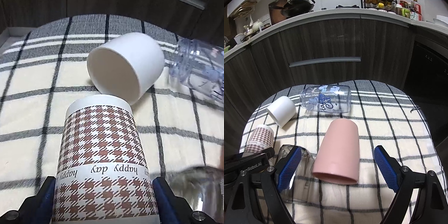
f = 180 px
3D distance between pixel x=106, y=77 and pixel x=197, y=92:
13.8 cm
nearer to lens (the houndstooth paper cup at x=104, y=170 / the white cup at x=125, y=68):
the houndstooth paper cup
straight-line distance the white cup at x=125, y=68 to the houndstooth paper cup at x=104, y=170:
10.3 cm
